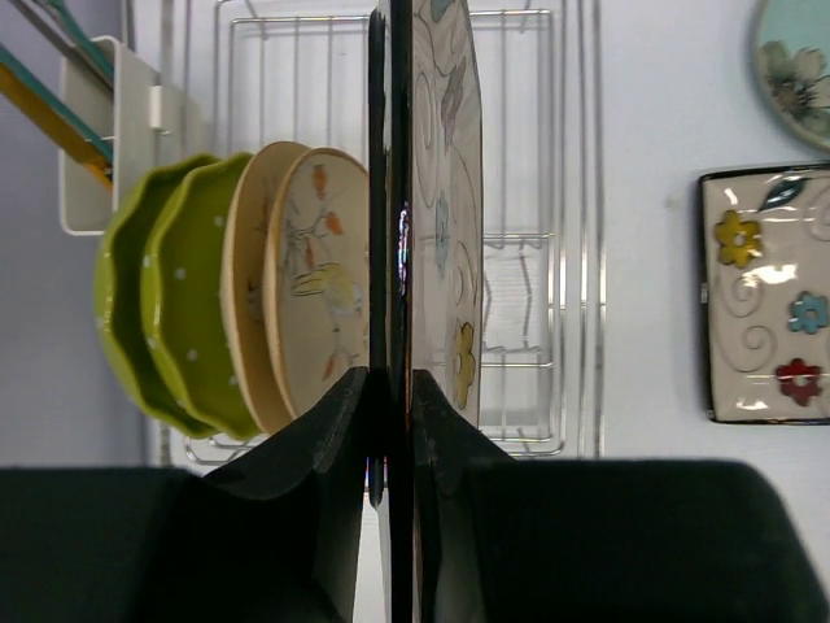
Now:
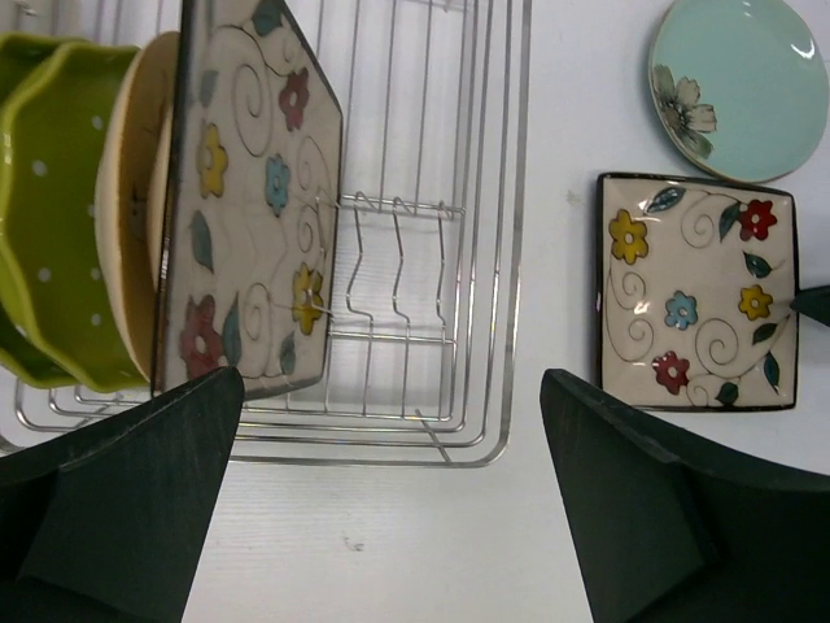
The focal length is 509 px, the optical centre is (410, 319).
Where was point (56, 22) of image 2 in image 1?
[185, 132]
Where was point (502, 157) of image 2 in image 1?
[589, 173]
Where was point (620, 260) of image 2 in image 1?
[729, 265]
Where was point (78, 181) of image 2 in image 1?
[208, 273]
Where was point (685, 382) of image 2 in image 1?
[816, 391]
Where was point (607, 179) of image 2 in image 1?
[708, 181]
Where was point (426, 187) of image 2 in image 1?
[511, 215]
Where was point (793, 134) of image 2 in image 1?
out of view
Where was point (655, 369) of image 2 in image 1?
[778, 379]
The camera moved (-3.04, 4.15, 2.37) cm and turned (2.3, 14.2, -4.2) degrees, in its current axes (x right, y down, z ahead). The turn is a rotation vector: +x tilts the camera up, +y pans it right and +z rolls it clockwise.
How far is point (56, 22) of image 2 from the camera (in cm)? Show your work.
Match in image 1: (185, 132)
Lens distortion: small
With the camera's turn undone = (185, 132) rotated by (-2.3, -14.2, 4.2) degrees = (34, 105)
Shift in y = 105 - 22 = 83 px
Pixels from centre = 105 - 319 = -214 px
Depth = (focal length * move down - pixels from centre * move ahead) / shift = (509 * 4.15 - (-214) * 2.37) / 83 = (2112.35 - (-507.18)) / 83 = 2619.53 / 83 = 31.6 cm
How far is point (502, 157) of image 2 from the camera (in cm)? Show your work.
Match in image 1: (589, 173)
Lens distortion: small
With the camera's turn undone = (589, 173) rotated by (-2.3, -14.2, 4.2) degrees = (464, 210)
Shift in y = 210 - 157 = 53 px
Pixels from centre = 210 - 319 = -109 px
Depth = (focal length * move down - pixels from centre * move ahead) / shift = (509 * 4.15 - (-109) * 2.37) / 53 = (2112.35 - (-258.33)) / 53 = 2370.68 / 53 = 44.7 cm
